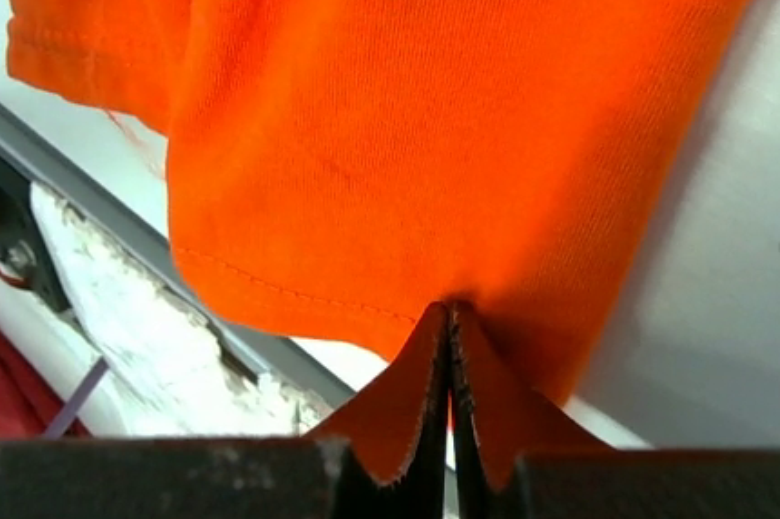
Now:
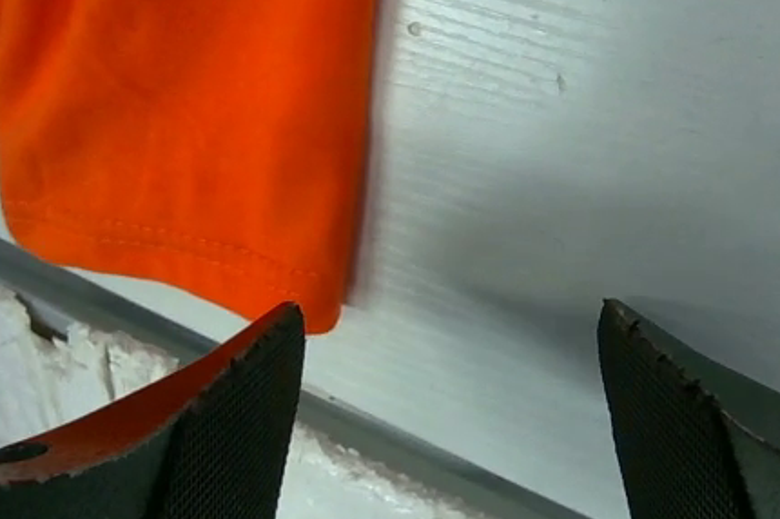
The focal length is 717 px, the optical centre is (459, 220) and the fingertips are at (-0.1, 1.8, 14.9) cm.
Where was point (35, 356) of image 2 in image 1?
[225, 389]
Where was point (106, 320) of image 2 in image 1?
[298, 375]
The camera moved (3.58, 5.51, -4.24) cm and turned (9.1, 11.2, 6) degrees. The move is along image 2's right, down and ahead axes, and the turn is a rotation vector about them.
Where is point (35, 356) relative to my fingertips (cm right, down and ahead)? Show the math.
Match in image 1: (225, 389)
Lens distortion: small
With the camera's turn undone = (225, 389) rotated by (-9.1, -11.2, -6) degrees = (67, 573)
Shift in y = 573 - 356 = 217 px
Pixels from centre = 573 - 220 = 353 px
Depth = (focal length * move down - pixels from centre * move ahead) / shift = (717 * 5.51 - 353 * (-4.24)) / 217 = (3950.67 - (-1496.72)) / 217 = 5447.39 / 217 = 25.1 cm
Right of the camera ≈ -15.0 cm
Down from the camera ≈ 4.8 cm
From the fingertips = (right, down, depth) - fingertips = (-15.0, 4.8, 25.1) - (-0.1, 1.8, 14.9) = (-14.9, 3.0, 10.2) cm
Between the fingers? no
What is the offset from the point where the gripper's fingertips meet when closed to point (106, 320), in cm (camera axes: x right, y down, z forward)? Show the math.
Match in image 1: (298, 375)
Lens distortion: small
With the camera's turn undone = (298, 375) rotated by (-9.1, -11.2, -6) degrees = (155, 541)
Shift in y = 541 - 320 = 221 px
Pixels from centre = 541 - 220 = 321 px
Depth = (focal length * move down - pixels from centre * move ahead) / shift = (717 * 5.51 - 321 * (-4.24)) / 221 = (3950.67 - (-1361.04)) / 221 = 5311.71 / 221 = 24.0 cm
Right of the camera = (x - centre x) * depth / focal length = (106 - 459) * 24.0 / 717 = -11.8 cm
Down from the camera = (y - centre y) * depth / focal length = (320 - 220) * 24.0 / 717 = 3.3 cm
From the fingertips = (right, down, depth) - fingertips = (-11.8, 3.3, 24.0) - (-0.1, 1.8, 14.9) = (-11.7, 1.5, 9.1) cm
Between the fingers? no
